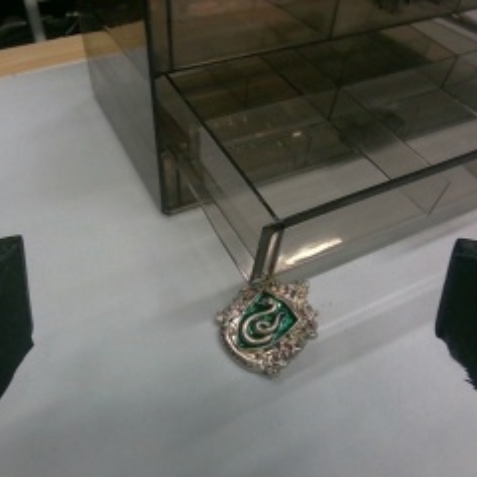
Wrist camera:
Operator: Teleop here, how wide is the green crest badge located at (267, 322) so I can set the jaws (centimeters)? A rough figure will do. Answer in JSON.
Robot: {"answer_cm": 4}
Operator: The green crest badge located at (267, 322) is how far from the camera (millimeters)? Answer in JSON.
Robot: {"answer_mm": 162}
